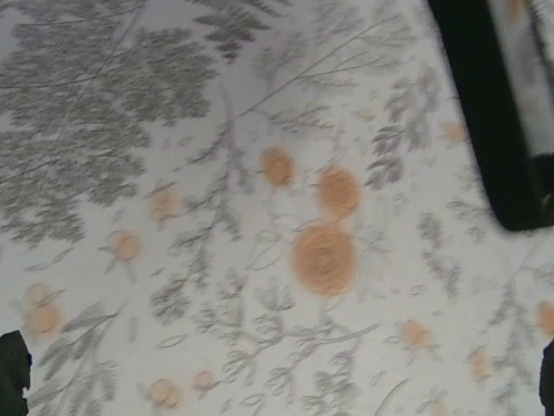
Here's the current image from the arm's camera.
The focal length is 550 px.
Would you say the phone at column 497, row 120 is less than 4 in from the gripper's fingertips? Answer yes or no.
Yes.
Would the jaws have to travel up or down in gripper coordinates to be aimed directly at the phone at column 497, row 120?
Up.
